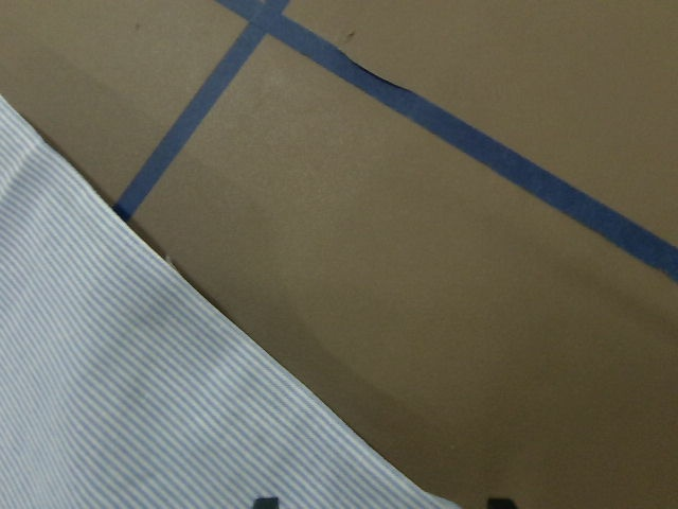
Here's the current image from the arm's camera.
(1) If I'm looking through this camera, how far away is the surface at <188, 45>?
A: 5.9 cm
B: 21.6 cm
C: 11.3 cm
D: 3.1 cm
Solution: B
(2) Is the surface at <177, 49> in excess of 40 cm from the lens?
A: No
B: Yes
Solution: A
(3) For the surface at <471, 48> and the surface at <636, 490>, whose distance to the camera is larger?
A: the surface at <471, 48>
B: the surface at <636, 490>
Solution: A
(4) Give the range difference of the surface at <192, 94> relative to the surface at <543, 326>.
A: 2.8 cm
B: 4.6 cm
Solution: B
(5) What's the camera depth reading for the surface at <427, 336>?
A: 28.1 cm
B: 17.2 cm
Solution: B
(6) What's the straight distance from the surface at <188, 45> over to the surface at <471, 48>?
A: 6.1 cm
B: 12.1 cm
Solution: B
